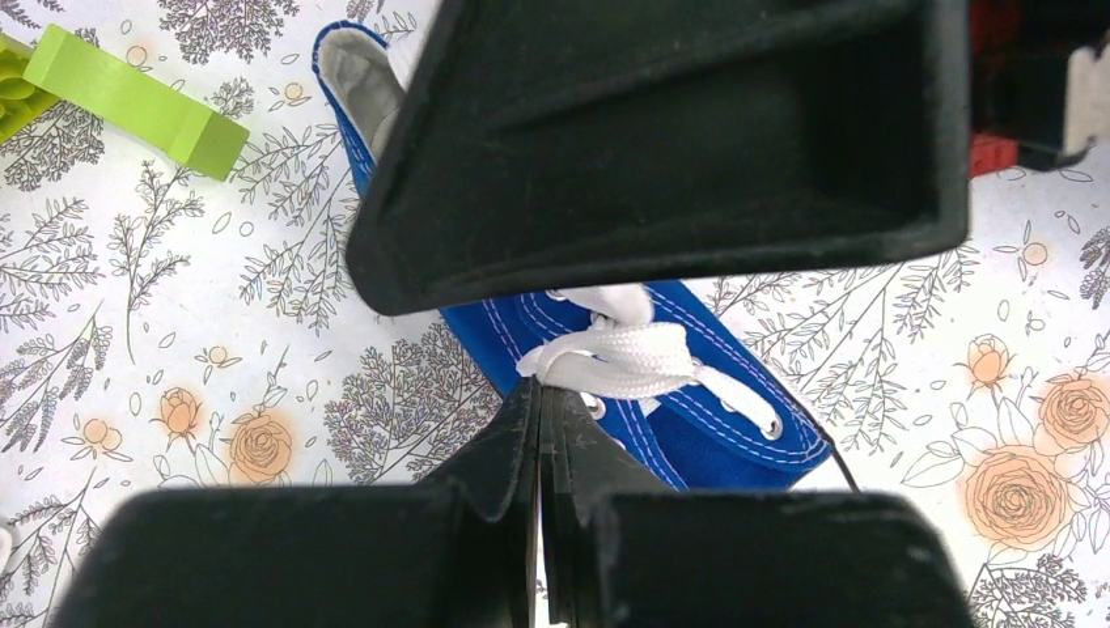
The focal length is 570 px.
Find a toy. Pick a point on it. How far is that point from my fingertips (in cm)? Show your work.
Where the fingertips would meet: pixel (549, 391), depth ≈ 14.9 cm
Toy: pixel (75, 71), depth ≈ 22.3 cm
Forward = object depth - fingertip depth = 22.3 - 14.9 = 7.4 cm
Right of the fingertips ≈ -19.1 cm
Down from the fingertips ≈ -11.8 cm
Total distance = √(forward² + right² + down²) = √(7.4² + (-19.1)² + (-11.8)²) = 23.6 cm
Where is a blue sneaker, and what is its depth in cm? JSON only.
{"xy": [622, 343], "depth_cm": 12.4}
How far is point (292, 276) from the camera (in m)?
0.24
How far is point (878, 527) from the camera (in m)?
0.03
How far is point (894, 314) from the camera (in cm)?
22.7
